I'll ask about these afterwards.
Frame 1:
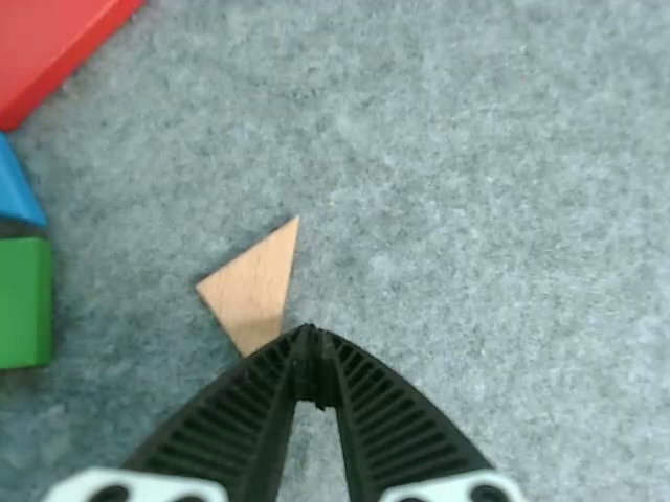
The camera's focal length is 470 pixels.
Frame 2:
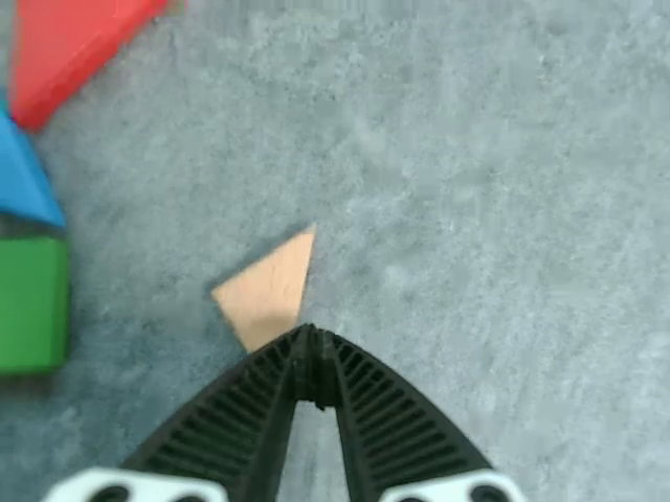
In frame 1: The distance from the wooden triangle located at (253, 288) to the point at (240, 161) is 4.1 cm.
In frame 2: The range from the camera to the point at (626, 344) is 13.9 cm.
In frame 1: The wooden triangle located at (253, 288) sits 12.9 cm from the camera.
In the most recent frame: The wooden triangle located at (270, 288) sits 13.0 cm from the camera.
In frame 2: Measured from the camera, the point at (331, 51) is 15.0 cm away.
